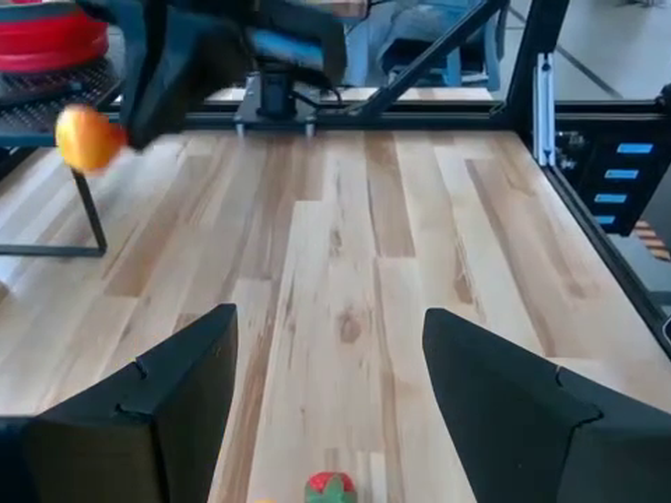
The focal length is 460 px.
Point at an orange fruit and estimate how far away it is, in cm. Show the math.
Position in the image: (90, 139)
Endpoints: (59, 116), (110, 159)
Size in the image = sqrt((110 - 59)**2 + (159 - 116)**2) = 67 px
True size ~ 3.1 cm
Depth = focal length * true size / size in the image = 460 * 3.1 / 67 = 21.3 cm
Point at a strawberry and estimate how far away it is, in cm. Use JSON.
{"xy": [336, 482], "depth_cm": 26.5}
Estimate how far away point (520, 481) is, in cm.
6.9
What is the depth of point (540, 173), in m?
0.589
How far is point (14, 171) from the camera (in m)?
0.647
